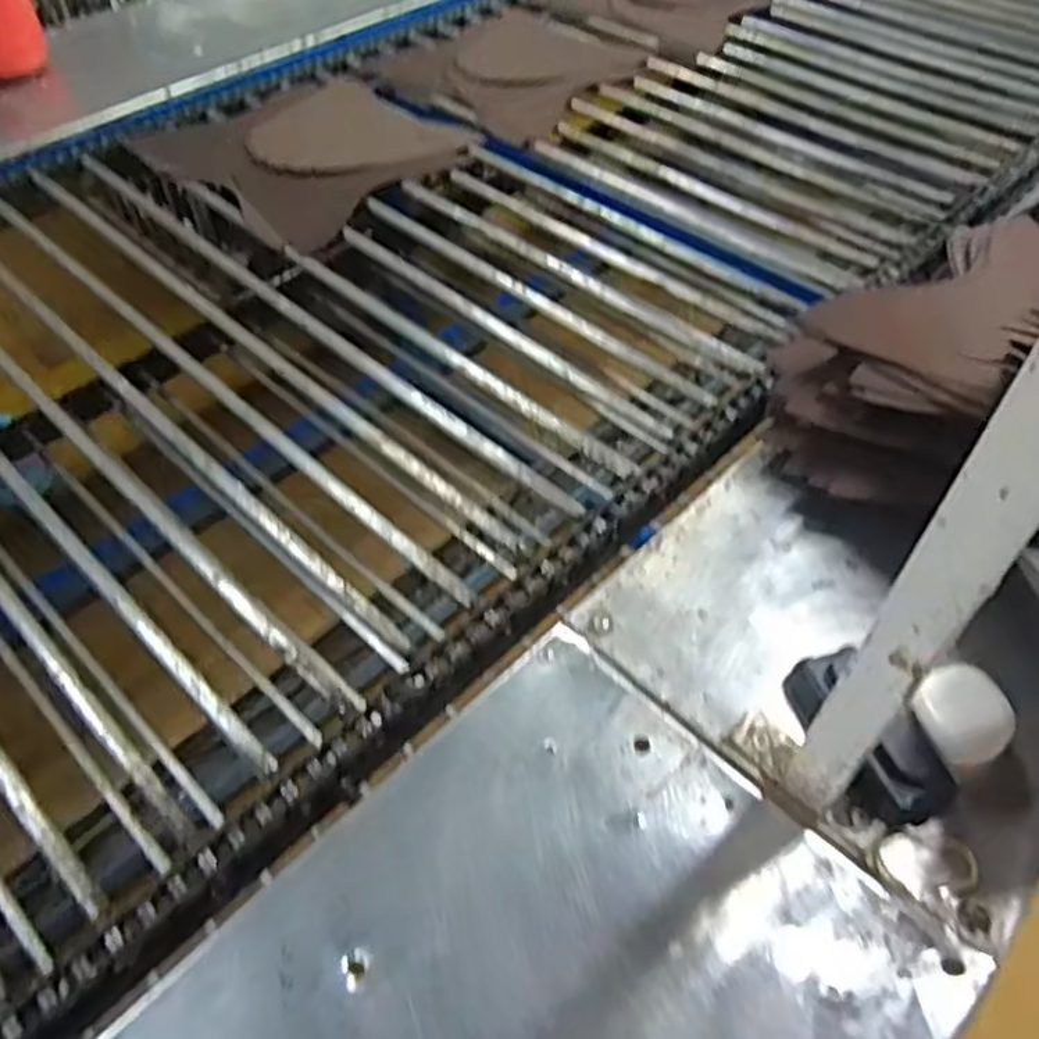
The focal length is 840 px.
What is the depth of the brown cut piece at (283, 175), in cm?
101.2
